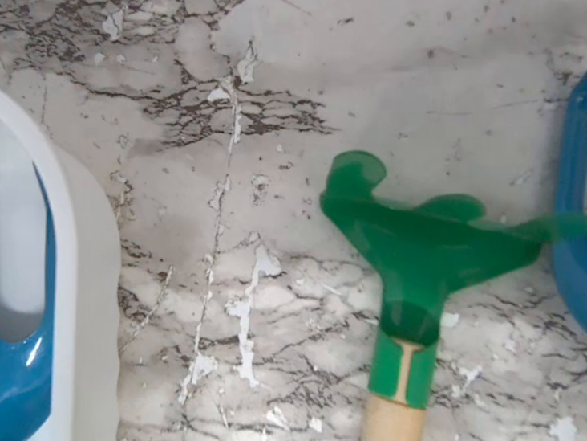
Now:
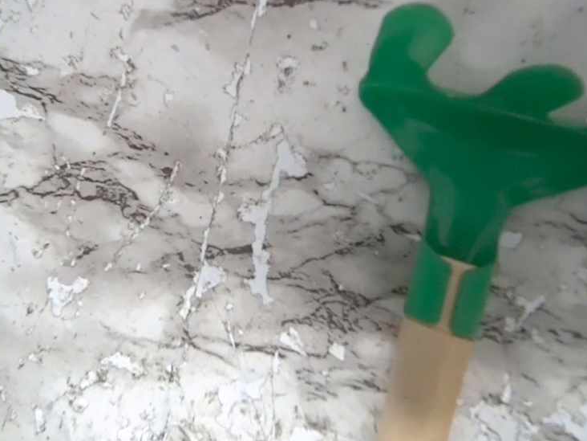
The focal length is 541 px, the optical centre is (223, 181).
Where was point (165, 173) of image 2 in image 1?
[161, 276]
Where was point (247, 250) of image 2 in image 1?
[234, 340]
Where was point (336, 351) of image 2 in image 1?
[314, 424]
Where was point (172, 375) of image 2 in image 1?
out of view
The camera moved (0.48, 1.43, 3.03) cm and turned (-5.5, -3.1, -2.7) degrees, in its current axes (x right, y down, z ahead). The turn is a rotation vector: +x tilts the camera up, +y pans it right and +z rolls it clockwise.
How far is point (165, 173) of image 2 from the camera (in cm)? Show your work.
Same point in image 1: (161, 276)
Lens distortion: small, but non-square pixels can throw off triangulation
Estimated depth ≈ 16.1 cm
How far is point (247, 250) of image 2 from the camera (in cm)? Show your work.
Same point in image 1: (234, 340)
Lens distortion: small, but non-square pixels can throw off triangulation
Estimated depth ≈ 16.0 cm
